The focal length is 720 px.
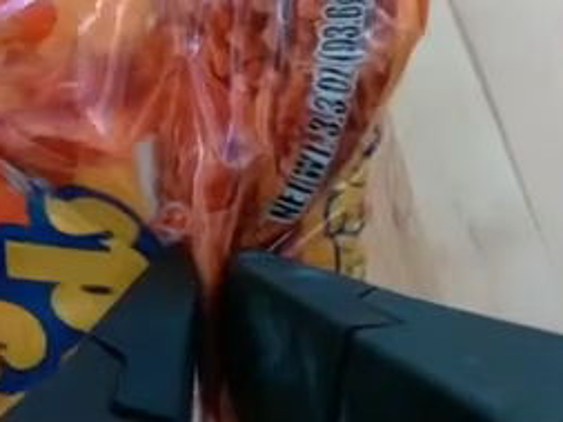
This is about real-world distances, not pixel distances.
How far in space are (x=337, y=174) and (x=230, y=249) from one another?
2.2 centimetres

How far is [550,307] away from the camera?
1.023 feet

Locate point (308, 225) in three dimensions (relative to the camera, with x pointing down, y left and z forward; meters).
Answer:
(0.002, -0.004, 0.118)

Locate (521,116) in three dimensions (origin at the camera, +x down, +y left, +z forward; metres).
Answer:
(-0.045, -0.108, 0.358)

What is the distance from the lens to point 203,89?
115 millimetres

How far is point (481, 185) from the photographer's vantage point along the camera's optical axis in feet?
1.14

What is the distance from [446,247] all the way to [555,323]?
0.05 m

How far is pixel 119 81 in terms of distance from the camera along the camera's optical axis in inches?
4.55

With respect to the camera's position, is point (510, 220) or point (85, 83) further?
point (510, 220)

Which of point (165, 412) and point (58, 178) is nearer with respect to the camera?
point (165, 412)

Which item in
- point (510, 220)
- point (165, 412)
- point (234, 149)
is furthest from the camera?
point (510, 220)

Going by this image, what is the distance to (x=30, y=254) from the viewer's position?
4.63 inches

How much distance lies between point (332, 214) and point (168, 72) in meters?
0.04

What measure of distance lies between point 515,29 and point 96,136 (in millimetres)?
315

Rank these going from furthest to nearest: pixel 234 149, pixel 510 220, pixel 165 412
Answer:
pixel 510 220 > pixel 234 149 > pixel 165 412

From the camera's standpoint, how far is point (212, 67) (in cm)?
11.6

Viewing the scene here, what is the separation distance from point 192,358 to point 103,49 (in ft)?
0.21

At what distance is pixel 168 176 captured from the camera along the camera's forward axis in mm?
114

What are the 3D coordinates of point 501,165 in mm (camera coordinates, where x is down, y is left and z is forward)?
(-21, -96, 348)

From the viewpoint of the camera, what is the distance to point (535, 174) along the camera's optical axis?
34.1 cm

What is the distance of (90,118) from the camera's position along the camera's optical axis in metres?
0.11

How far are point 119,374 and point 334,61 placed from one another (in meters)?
0.07

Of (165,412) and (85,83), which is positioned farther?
(85,83)
